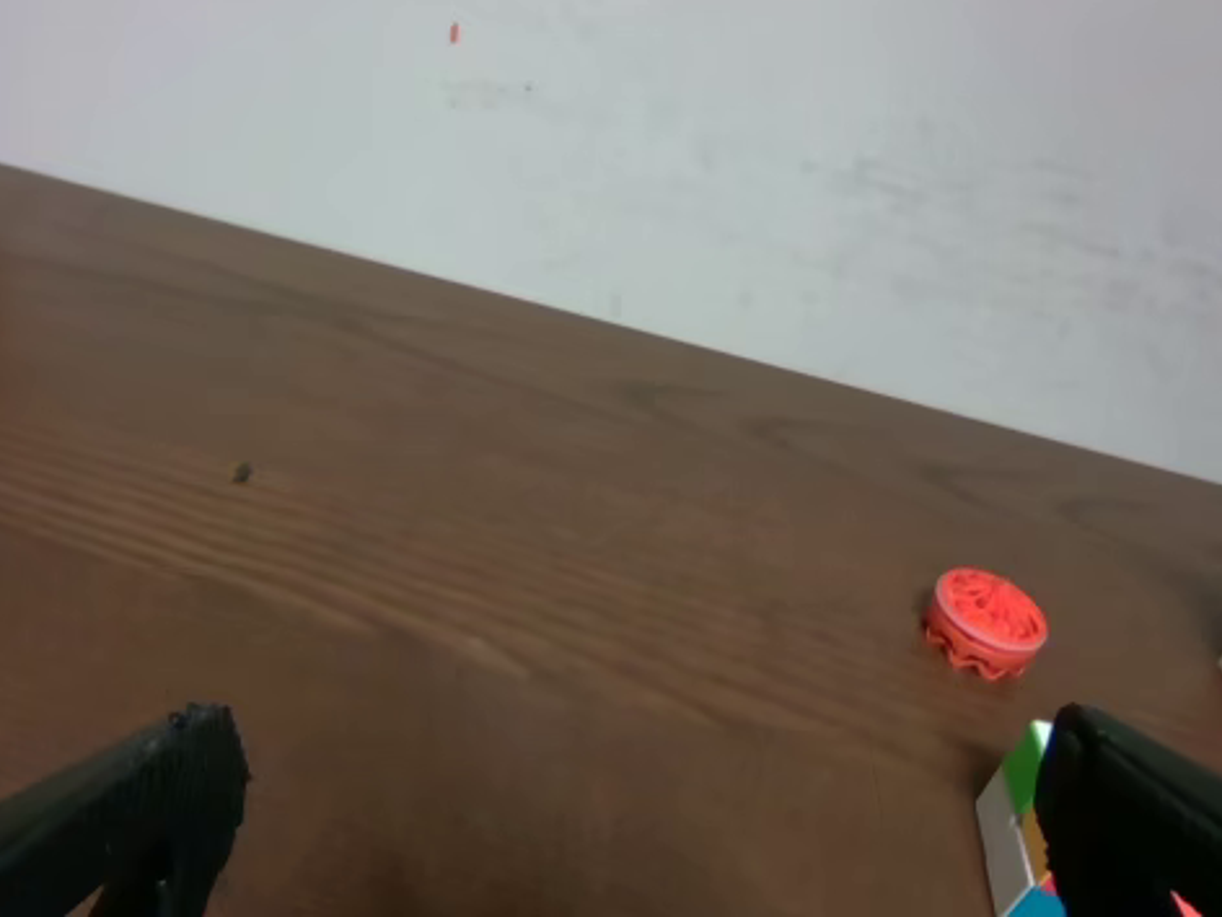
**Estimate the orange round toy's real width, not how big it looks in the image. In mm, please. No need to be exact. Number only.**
50

